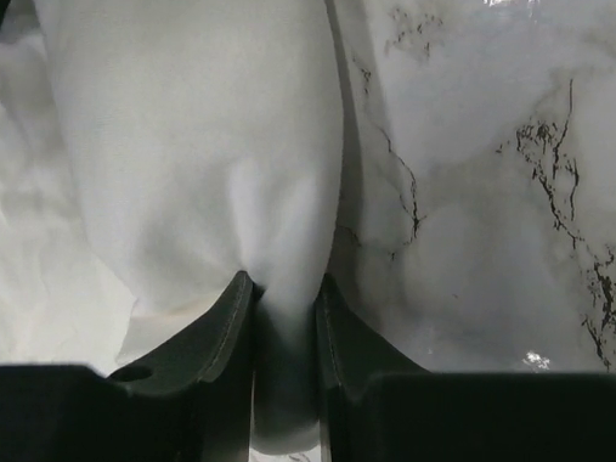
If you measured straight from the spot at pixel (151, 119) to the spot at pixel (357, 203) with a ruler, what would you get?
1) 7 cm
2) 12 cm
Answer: 1
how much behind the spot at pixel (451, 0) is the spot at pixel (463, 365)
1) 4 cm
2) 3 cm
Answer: 2
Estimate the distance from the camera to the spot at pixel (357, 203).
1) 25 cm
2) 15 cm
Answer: 2
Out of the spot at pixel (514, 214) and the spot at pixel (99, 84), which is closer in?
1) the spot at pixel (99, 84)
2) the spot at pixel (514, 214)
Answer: 2
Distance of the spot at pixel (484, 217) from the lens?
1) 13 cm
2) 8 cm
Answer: 1
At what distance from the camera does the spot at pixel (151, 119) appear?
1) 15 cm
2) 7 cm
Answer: 1
